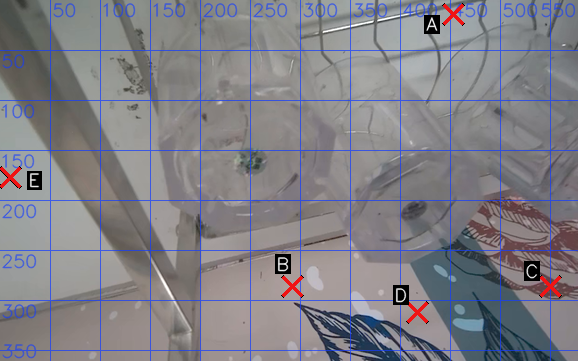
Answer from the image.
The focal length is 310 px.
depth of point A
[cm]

24 centimetres

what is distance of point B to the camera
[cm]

38 centimetres

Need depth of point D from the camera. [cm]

35 centimetres

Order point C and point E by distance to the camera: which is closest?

point E

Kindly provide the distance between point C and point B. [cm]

27 centimetres

